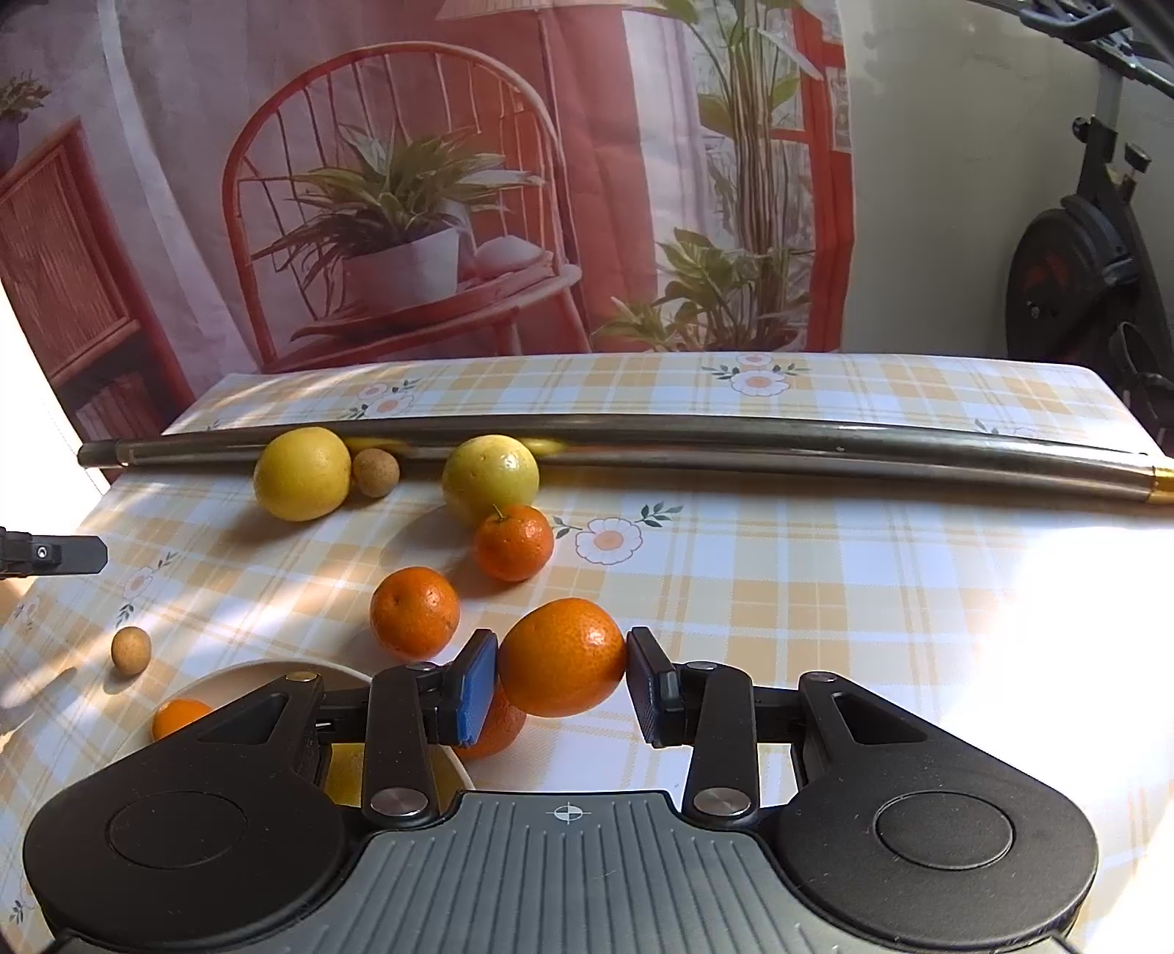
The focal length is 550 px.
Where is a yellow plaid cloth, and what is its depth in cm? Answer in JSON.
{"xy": [1012, 621], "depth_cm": 17.2}
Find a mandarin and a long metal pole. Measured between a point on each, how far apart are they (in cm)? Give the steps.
Mandarin: at (564, 657), depth ≈ 12.9 cm
Long metal pole: at (776, 445), depth ≈ 24.9 cm
Difference in the image plane ≈ 12.3 cm
Depth difference = 24.9 - 12.9 = 12.0 cm
Straight-line distance = sqrt(difference in the image plane^2 + depth difference^2) = sqrt(12.3^2 + 12.0^2) = 17.2 cm
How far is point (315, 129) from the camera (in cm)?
44.6
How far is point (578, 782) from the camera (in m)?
0.173
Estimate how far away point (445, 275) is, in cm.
60.8
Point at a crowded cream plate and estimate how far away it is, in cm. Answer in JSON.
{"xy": [230, 684], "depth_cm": 19.5}
